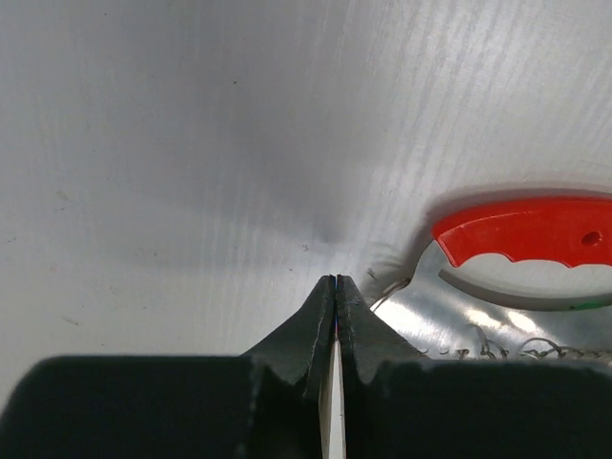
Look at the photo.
Q1. From the camera, how far is point (x=251, y=329)?
A1. about 19.2 cm

Q2. Straight-line distance, point (x=526, y=87) to point (x=583, y=140)?
A2. about 3.1 cm

Q3. I want the one farther from the camera, point (x=93, y=343) or point (x=583, y=140).
A3. point (x=93, y=343)

